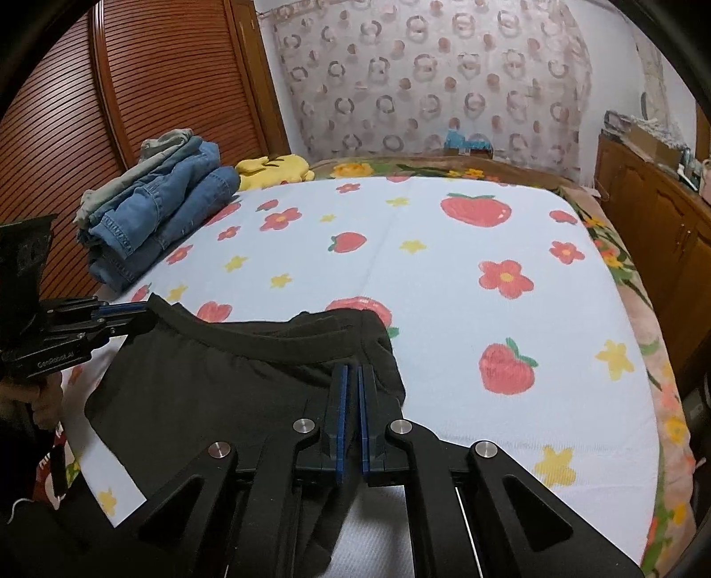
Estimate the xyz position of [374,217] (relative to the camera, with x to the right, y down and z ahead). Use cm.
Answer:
(2.7, -10.2, 29.9)

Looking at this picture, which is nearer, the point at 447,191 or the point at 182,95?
the point at 447,191

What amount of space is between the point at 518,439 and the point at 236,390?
0.164 metres

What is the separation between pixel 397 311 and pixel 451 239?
0.332ft

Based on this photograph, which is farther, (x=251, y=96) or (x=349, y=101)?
(x=349, y=101)

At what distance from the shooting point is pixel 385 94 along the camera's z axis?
1.519 meters

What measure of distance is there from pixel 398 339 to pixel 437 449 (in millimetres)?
110

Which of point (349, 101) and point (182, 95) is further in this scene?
point (349, 101)

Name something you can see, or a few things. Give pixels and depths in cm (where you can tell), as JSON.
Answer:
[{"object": "yellow soft toy", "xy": [273, 169], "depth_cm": 105.3}, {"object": "bed", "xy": [445, 276], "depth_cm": 21.1}, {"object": "reddish-brown louvred wooden wardrobe door", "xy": [147, 98]}]

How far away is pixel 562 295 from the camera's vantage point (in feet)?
0.561

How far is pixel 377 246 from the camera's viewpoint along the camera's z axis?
257 millimetres

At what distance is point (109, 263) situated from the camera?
0.295m

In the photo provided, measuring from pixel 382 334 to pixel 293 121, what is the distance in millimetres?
2349

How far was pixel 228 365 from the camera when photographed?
0.177 metres

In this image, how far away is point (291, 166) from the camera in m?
1.112

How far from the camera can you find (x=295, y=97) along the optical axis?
5.658 feet

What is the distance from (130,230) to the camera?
292 mm

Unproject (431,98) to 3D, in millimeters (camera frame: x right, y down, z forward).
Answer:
(549, -1411, 1436)
